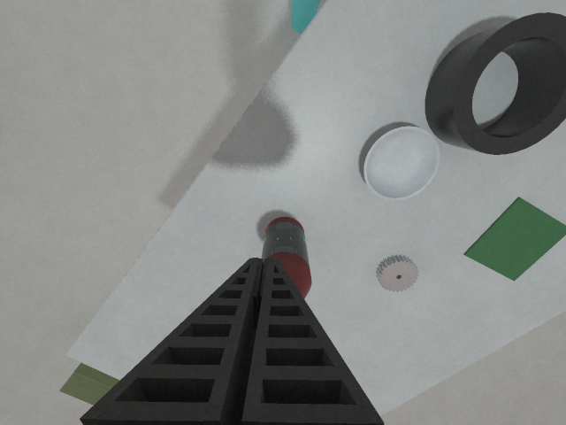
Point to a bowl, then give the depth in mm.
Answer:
(401,163), 277 mm

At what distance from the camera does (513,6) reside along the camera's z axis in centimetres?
22.4

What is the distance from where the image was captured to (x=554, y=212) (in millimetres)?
305

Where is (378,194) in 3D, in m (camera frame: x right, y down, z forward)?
(0.107, -0.020, 0.276)

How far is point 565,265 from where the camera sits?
33.6cm

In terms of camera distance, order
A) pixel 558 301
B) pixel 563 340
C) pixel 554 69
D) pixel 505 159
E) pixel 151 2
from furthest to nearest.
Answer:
pixel 563 340 > pixel 151 2 > pixel 558 301 > pixel 505 159 > pixel 554 69

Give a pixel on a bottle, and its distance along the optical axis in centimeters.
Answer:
(289, 251), 23.7 centimeters

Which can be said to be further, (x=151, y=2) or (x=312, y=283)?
(x=151, y=2)

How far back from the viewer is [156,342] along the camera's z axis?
0.40 meters

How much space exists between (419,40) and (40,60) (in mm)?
1491

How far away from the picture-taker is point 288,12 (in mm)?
975

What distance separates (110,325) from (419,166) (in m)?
0.49

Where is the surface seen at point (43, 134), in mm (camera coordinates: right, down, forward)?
(-1128, -369, 1165)

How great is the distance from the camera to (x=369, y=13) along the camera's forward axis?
0.23 metres

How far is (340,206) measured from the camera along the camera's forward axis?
0.995ft

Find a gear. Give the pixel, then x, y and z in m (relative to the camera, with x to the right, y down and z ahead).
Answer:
(397,274), at (0.151, 0.081, 0.326)

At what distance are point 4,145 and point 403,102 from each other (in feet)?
5.73

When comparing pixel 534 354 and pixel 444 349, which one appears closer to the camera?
pixel 444 349

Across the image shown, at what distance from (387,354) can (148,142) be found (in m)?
1.26

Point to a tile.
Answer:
[516, 239]

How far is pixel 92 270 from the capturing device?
4.848ft
